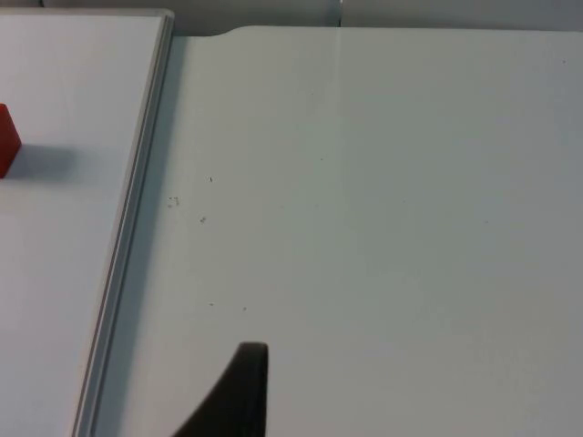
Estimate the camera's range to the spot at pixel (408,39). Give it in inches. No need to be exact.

29 inches

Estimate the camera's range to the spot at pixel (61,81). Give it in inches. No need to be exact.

25 inches

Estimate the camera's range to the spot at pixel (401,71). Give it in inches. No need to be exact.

27 inches

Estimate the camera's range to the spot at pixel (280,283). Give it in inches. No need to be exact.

19 inches

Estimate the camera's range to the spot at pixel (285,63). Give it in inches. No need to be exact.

27 inches

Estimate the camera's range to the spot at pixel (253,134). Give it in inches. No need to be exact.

24 inches

